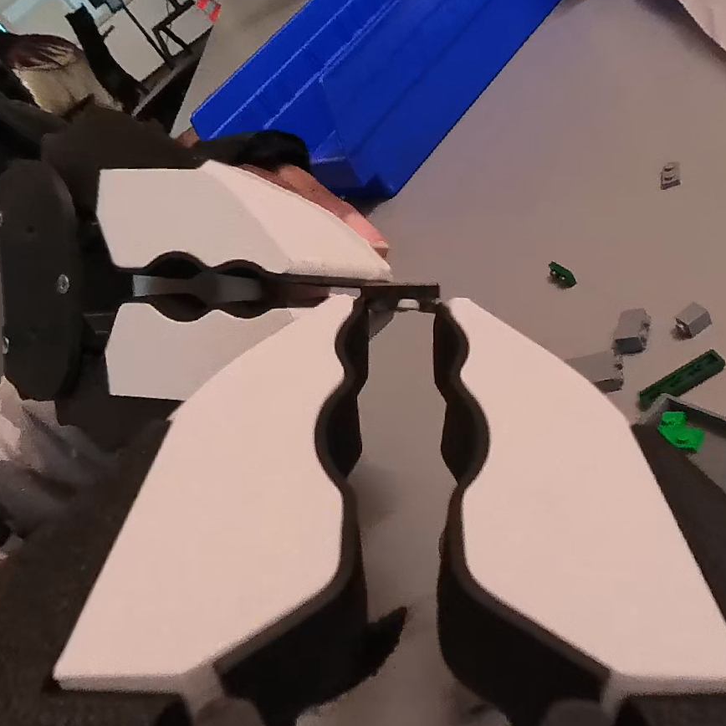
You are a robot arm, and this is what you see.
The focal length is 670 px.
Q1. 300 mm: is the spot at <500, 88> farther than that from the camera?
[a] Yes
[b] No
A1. a

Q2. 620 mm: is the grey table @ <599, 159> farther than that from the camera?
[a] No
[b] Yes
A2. a

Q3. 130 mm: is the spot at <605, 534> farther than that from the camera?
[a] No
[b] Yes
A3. a

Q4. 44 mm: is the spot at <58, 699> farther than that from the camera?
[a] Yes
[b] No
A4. a

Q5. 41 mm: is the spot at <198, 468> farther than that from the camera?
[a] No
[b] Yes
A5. b

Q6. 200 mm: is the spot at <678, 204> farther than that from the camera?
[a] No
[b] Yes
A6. b

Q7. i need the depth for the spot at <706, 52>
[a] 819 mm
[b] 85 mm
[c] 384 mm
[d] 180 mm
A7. c

